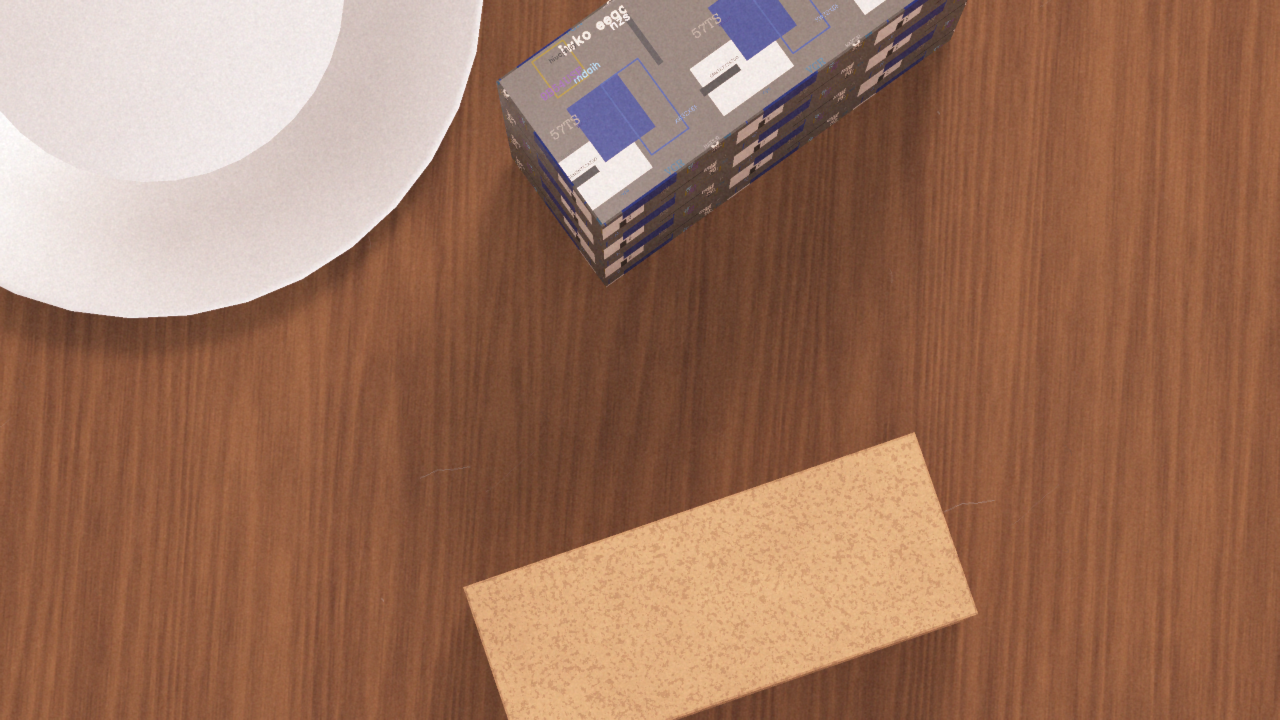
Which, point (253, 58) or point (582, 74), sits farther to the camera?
point (253, 58)

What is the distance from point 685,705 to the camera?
1657mm

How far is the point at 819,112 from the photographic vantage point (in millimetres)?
1701

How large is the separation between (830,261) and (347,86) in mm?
206

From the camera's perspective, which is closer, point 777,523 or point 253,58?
point 777,523

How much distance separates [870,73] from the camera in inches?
66.72

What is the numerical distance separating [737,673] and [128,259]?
0.30 metres

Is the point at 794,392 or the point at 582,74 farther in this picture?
the point at 794,392

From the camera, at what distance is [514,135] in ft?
5.49

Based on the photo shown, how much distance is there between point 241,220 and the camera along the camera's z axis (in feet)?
5.78

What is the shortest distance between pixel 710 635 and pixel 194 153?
0.30 meters

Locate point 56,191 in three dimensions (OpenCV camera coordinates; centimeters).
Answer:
(-23.3, -6.7, 176.5)

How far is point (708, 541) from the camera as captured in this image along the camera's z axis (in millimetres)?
1663

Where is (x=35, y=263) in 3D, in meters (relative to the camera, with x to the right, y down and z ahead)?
(-0.240, -0.038, 1.751)

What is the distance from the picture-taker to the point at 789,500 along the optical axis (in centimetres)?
166.4

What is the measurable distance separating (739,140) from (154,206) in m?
0.28

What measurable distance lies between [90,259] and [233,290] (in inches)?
2.34

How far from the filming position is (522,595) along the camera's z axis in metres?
1.66

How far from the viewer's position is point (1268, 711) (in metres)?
1.75

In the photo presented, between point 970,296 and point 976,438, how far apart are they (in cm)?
5.7

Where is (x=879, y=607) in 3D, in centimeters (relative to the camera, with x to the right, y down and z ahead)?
(9.0, 9.3, 166.1)
